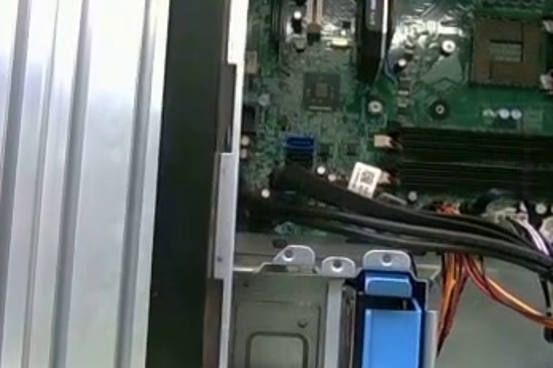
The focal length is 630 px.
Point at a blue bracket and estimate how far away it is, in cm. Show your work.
Location: (391, 338)
Edges: (364, 327), (421, 328)
Apparent span = √((421 - 364)² + (328 - 327)²) = 57 px
Physical span ≈ 2.2 cm
Depth = focal length × physical span / apparent span = 630 × 2.2 / 57 = 24.3 cm
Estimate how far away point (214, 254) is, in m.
0.220
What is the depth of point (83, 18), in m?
0.392
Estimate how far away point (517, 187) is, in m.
0.369
